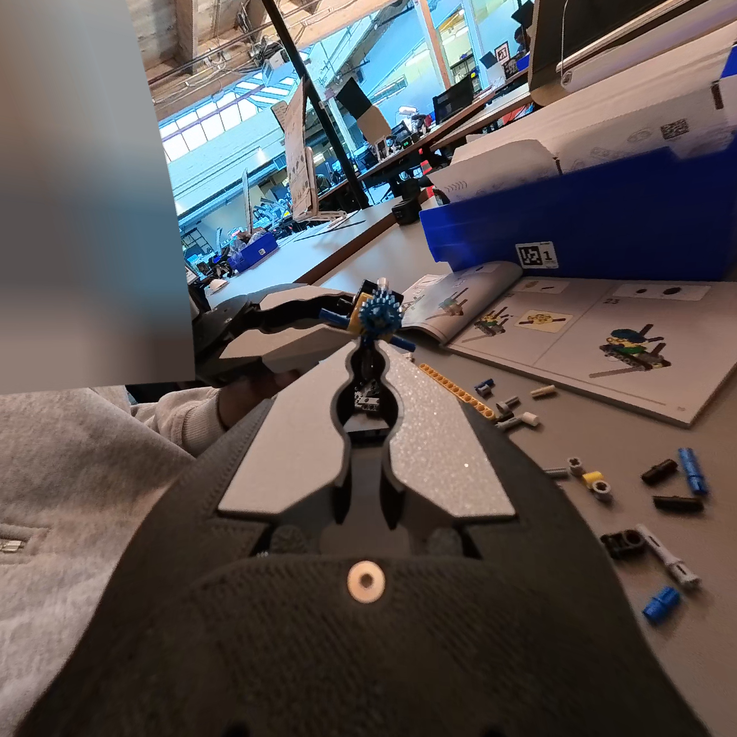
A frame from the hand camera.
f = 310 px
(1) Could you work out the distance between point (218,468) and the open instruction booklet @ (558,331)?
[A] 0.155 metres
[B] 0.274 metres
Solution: B
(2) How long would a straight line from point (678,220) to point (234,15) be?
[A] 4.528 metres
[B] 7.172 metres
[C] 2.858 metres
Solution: B
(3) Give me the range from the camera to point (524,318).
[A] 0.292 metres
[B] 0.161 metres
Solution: A
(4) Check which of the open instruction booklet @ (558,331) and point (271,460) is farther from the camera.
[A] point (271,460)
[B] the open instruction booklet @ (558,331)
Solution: B
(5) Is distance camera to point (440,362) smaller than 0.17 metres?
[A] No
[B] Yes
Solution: A
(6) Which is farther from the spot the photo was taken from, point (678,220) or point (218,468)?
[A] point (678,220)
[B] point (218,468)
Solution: A
